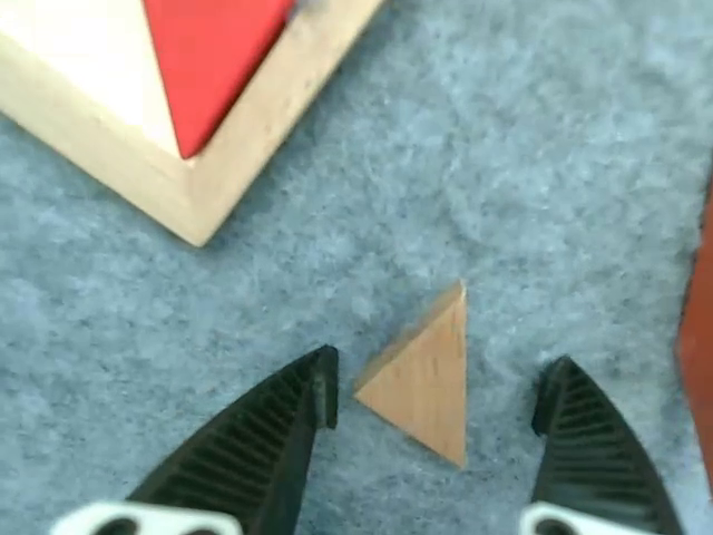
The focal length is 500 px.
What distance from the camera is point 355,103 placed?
94 mm

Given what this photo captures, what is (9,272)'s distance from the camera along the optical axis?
0.109 m

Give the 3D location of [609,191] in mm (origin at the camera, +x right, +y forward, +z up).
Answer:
(47, 99, 15)

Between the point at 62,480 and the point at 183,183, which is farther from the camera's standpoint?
the point at 62,480

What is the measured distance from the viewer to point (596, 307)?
109 millimetres

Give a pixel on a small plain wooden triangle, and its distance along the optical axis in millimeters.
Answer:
(429,383), 113 millimeters

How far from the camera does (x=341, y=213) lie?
102 millimetres

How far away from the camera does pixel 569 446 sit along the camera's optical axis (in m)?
0.089

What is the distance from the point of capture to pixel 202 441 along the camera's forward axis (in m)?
0.088

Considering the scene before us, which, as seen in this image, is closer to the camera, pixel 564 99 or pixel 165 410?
pixel 564 99

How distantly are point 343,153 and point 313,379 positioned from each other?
0.153 feet

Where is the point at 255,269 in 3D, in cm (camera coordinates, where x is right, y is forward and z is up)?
(-2.4, 10.7, 0.0)

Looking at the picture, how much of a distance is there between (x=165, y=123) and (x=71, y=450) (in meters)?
0.089

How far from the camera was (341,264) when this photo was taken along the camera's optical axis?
0.349 feet

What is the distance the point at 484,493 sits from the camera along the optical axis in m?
0.130

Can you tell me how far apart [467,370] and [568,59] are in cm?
6.7

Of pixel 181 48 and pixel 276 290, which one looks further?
pixel 276 290

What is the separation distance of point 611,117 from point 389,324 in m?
0.060
